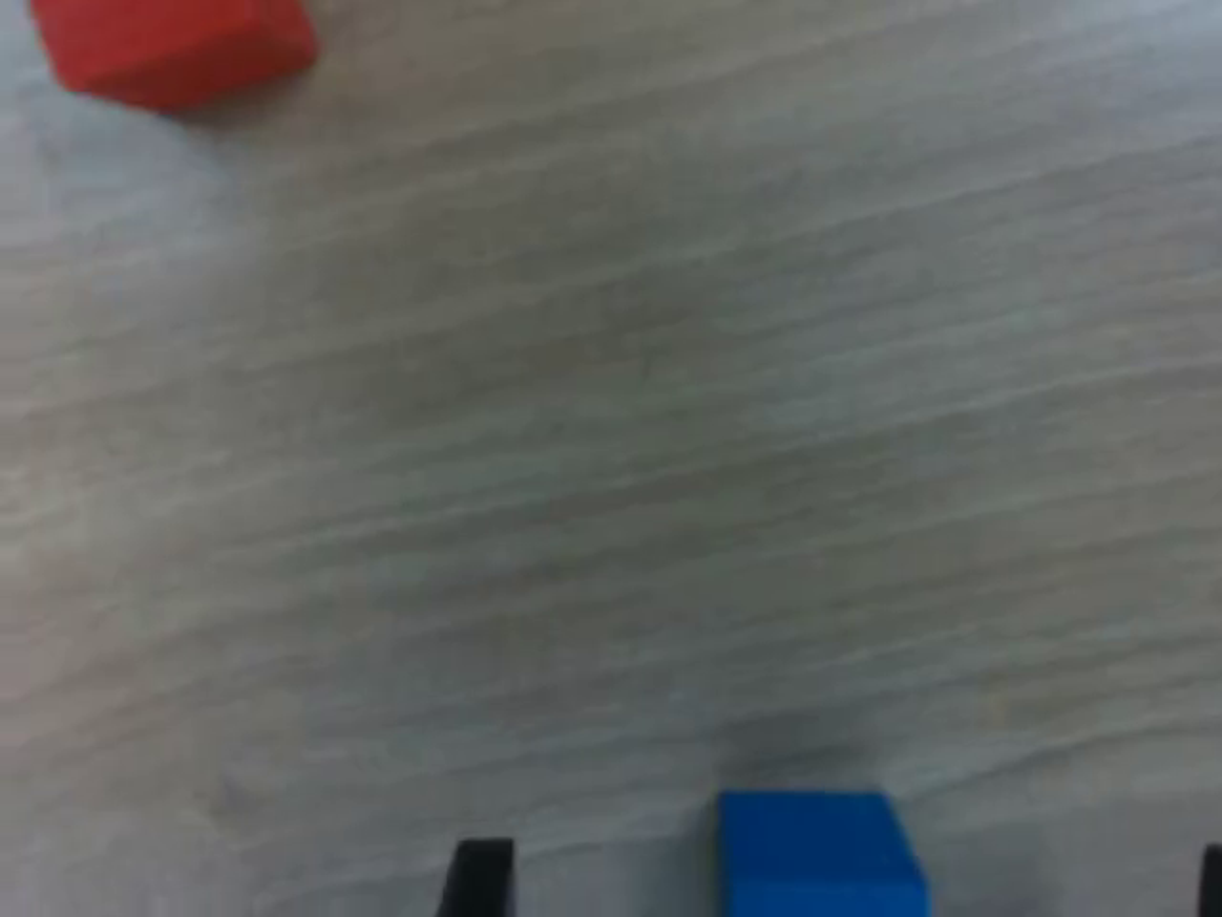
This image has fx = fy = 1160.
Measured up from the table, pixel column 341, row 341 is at 0mm.
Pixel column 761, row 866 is 24mm above the table.
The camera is 168mm above the table.
